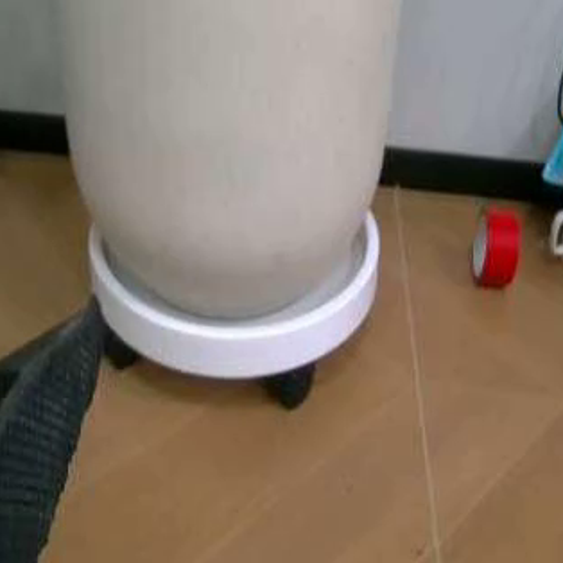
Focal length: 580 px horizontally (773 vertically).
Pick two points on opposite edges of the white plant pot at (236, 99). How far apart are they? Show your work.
Physical span ≈ 34.7 cm
Edges: (67, 99), (388, 99)
Span in the image = 388 − 67 = 321 px
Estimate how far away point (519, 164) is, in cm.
111.9
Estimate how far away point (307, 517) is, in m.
0.63
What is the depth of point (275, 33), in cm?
51.7
